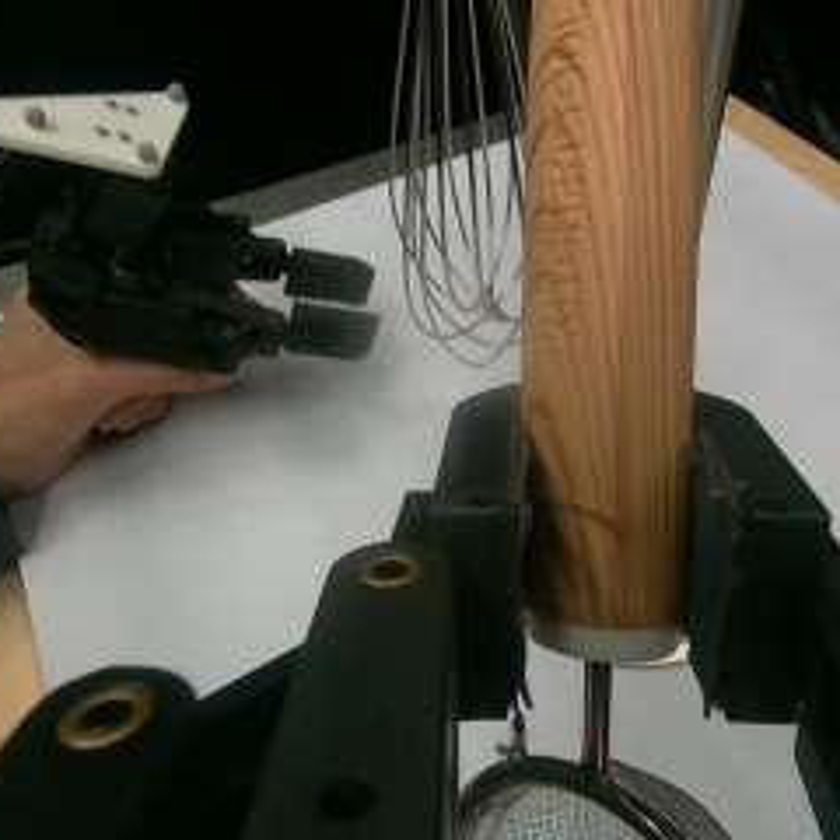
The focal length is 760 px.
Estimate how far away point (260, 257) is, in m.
0.360
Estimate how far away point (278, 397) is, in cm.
39.4
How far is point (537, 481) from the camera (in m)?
0.095
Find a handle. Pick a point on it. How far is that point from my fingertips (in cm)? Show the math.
Where the fingertips would meet: pixel (580, 463), depth: about 11.2 cm
Handle: pixel (610, 316), depth: about 9.1 cm
Forward = object depth - fingertip depth = 9.1 - 11.2 = -2.1 cm
Right of the fingertips: about 0.2 cm
Down from the fingertips: about -1.9 cm
Distance = sqrt(forward^2 + right^2 + down^2) = sqrt((-2.1)^2 + 0.2^2 + (-1.9)^2) = 2.8 cm
